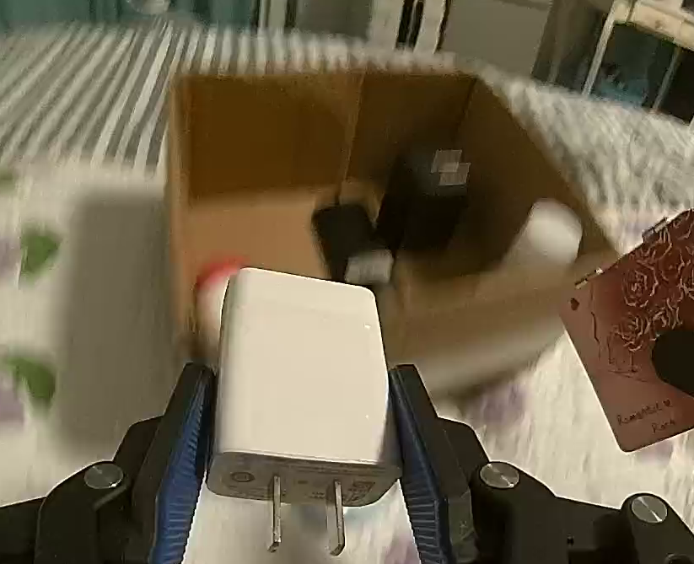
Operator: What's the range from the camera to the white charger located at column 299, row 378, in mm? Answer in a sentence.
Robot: The white charger located at column 299, row 378 has a depth from the camera of 109 mm.
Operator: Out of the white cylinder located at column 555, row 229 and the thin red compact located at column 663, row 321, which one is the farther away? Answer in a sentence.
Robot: Between the white cylinder located at column 555, row 229 and the thin red compact located at column 663, row 321, the object deeper in the scene is the white cylinder.
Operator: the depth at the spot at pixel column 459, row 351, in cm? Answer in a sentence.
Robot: The spot at pixel column 459, row 351 sits 24.6 cm from the camera.
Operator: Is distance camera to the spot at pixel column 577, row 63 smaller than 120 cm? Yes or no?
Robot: No
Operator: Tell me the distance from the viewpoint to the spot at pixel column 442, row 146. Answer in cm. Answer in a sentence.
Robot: The camera sees the spot at pixel column 442, row 146 at a depth of 38.6 cm.
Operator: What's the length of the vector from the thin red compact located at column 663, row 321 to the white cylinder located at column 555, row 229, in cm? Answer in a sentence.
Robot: The direct distance between the thin red compact located at column 663, row 321 and the white cylinder located at column 555, row 229 works out to 12.7 cm.
